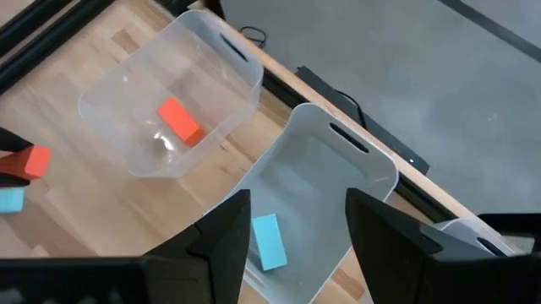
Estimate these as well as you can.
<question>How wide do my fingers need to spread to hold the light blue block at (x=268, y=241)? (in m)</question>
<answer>0.030m.</answer>
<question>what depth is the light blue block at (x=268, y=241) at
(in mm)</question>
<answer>326mm.</answer>
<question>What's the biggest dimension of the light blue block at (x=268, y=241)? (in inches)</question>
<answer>2.4in.</answer>
